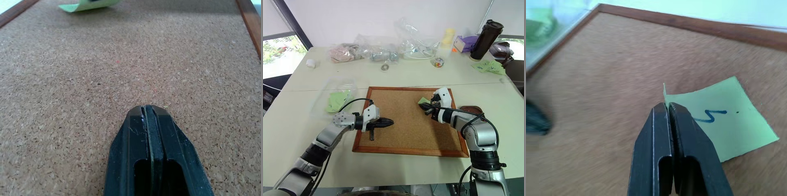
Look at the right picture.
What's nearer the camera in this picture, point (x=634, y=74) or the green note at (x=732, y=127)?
The green note at (x=732, y=127)
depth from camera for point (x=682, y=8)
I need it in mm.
Approximately 197 millimetres
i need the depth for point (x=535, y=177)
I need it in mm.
Approximately 140 millimetres
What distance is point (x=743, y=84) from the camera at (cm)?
Approximately 12 centimetres
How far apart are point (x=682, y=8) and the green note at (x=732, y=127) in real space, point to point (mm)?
Approximately 159 millimetres
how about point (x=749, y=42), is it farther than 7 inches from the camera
No
